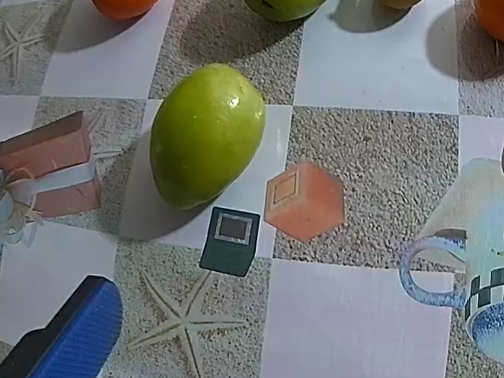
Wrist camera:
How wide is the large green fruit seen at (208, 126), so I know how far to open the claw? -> Around 5.0 cm across.
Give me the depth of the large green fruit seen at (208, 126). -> About 15.3 cm from the camera.
